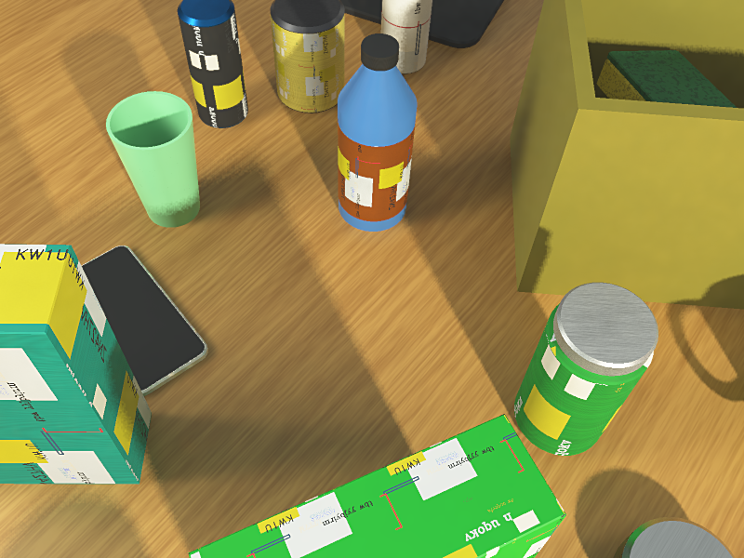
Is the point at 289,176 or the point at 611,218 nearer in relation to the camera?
the point at 611,218

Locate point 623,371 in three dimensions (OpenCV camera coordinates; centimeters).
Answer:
(16.3, 6.0, 48.7)

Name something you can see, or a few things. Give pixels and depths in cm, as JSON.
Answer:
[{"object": "jar", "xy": [585, 366], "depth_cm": 49.1}, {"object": "phone", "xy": [143, 319], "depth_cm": 65.1}]

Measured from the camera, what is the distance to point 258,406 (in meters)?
0.616

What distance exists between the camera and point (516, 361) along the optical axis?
2.126ft

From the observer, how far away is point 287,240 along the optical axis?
2.349 ft

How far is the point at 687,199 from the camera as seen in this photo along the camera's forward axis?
0.575 meters

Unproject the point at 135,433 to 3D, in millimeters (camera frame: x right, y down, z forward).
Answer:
(-177, 116, 562)

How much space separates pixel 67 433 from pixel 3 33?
1.939 feet

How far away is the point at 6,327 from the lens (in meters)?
0.395

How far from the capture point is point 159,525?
558 mm

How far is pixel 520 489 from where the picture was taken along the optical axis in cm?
36.7

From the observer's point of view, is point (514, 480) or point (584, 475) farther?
point (584, 475)

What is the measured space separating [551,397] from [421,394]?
4.96 inches

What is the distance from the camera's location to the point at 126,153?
631 millimetres

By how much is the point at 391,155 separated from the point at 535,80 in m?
0.154

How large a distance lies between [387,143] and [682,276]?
0.920 feet

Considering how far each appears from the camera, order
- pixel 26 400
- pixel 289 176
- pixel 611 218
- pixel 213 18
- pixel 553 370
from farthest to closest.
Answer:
pixel 289 176
pixel 213 18
pixel 611 218
pixel 553 370
pixel 26 400
